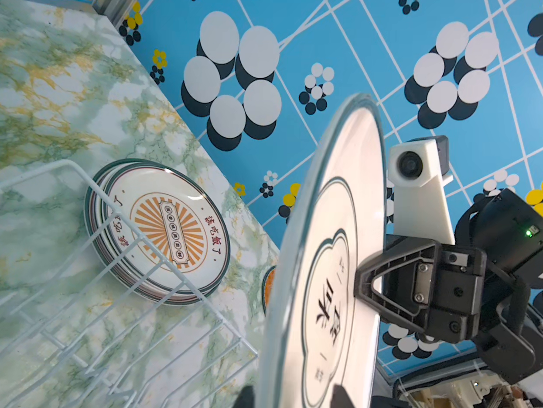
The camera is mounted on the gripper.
Q1. To reach the dish rack near (50, 393), does the plate near (164, 202) need to go left or right, judging by the image?
A: left
B: right
A1. A

Q2. The plate near (164, 202) stays put while the dish rack near (50, 393) is moved to it. Is that move closer to the camera or farther from the camera?
A: farther
B: closer
A2. A

